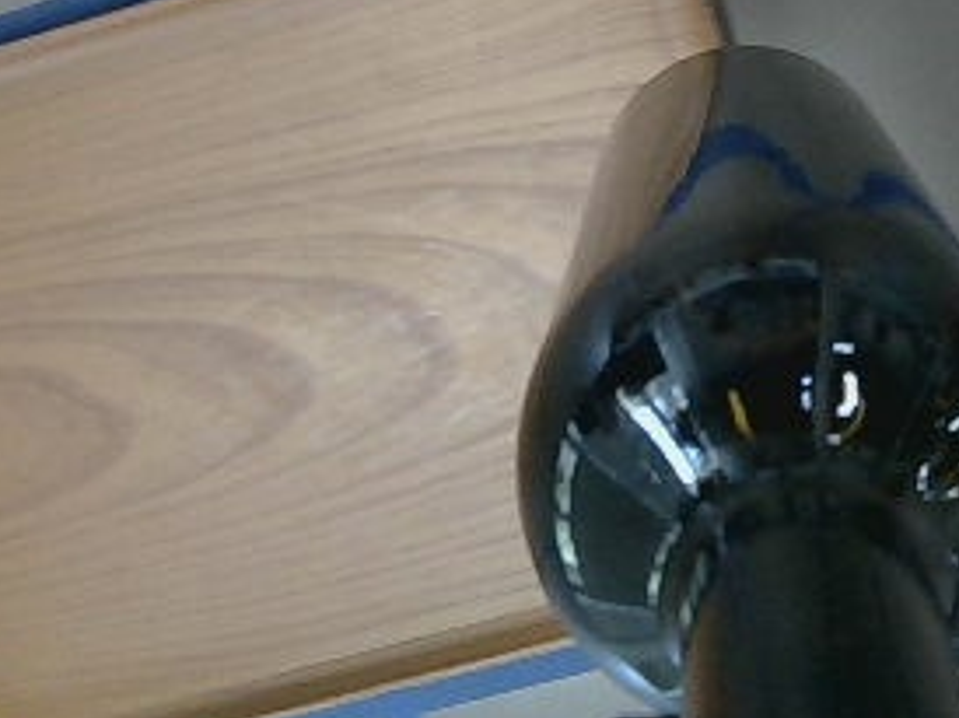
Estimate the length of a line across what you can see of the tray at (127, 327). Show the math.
Actual span ≈ 22.4 cm
Edges: (157, 5), (359, 690)
Apparent span = sqrt((359 - 157)^2 + (690 - 5)^2) = 714 px
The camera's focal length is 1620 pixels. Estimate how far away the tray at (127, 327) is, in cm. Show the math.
Depth = focal length * actual span / apparent span = 1620 * 22.4 / 714 = 50.8 cm
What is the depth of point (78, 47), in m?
0.457
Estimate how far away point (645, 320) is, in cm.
20.7
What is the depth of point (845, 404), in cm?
19.5
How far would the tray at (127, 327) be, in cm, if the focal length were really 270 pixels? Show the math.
Depth = focal length * actual span / apparent span = 270 * 22.4 / 714 = 8.5 cm
